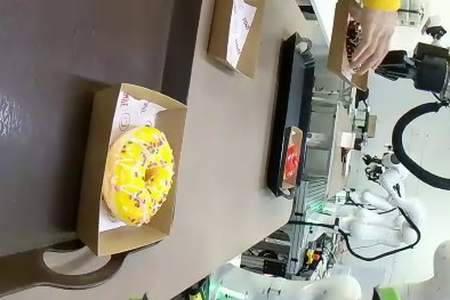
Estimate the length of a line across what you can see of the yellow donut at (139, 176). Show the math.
True size ≈ 9.3 cm
Opposite edges: (131, 225), (146, 126)
Size in the image = sqrt((146 - 131)^2 + (225 - 126)^2) = 100 px
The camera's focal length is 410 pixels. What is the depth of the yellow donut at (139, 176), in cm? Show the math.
Depth = focal length * true size / size in the image = 410 * 9.3 / 100 = 38.1 cm
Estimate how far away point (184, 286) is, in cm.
56.9
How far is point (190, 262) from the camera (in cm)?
58.0
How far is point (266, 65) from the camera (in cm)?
81.6
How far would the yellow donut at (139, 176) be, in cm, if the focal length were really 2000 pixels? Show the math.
Depth = focal length * true size / size in the image = 2000 * 9.3 / 100 = 186.0 cm
